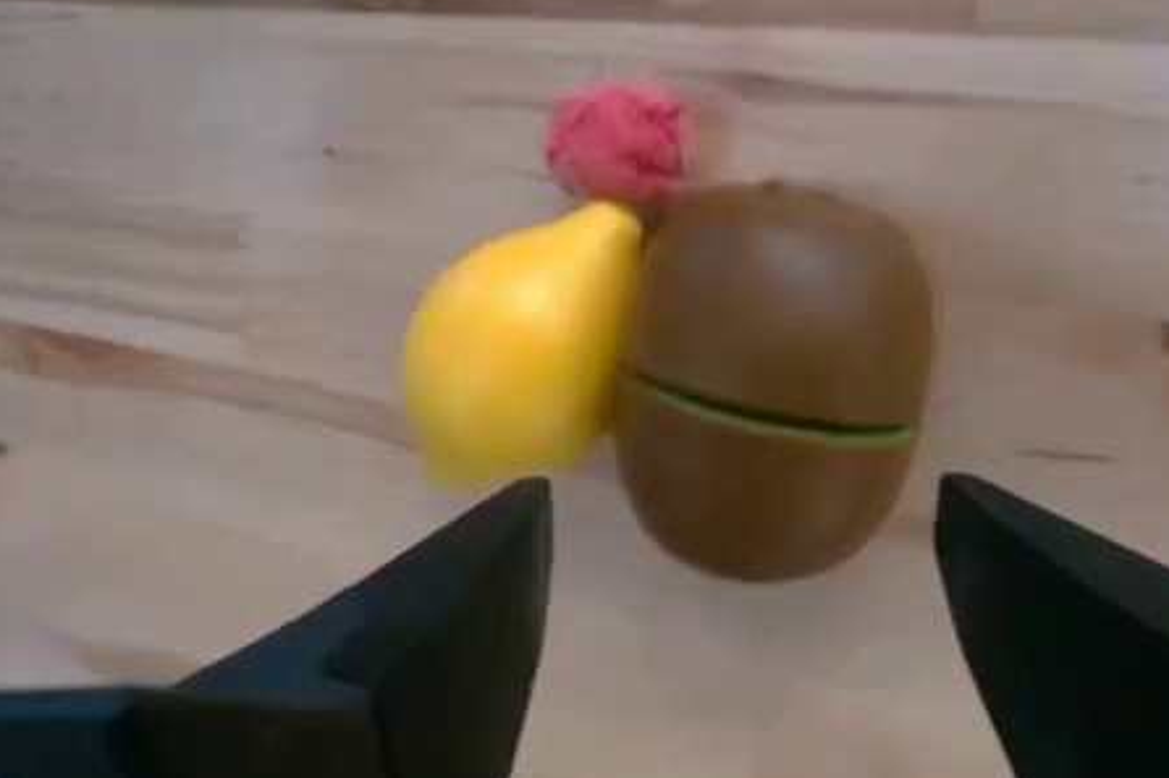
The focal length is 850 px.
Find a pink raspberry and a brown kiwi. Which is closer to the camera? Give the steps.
Pink raspberry: at (617, 142), depth ≈ 15.0 cm
Brown kiwi: at (769, 378), depth ≈ 12.4 cm
Compare the depths: 12.4 < 15.0
Closer to the camera: brown kiwi
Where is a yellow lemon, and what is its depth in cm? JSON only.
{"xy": [517, 344], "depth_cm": 14.8}
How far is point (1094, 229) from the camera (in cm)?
14.5
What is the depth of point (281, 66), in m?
0.20
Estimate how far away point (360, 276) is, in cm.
20.1
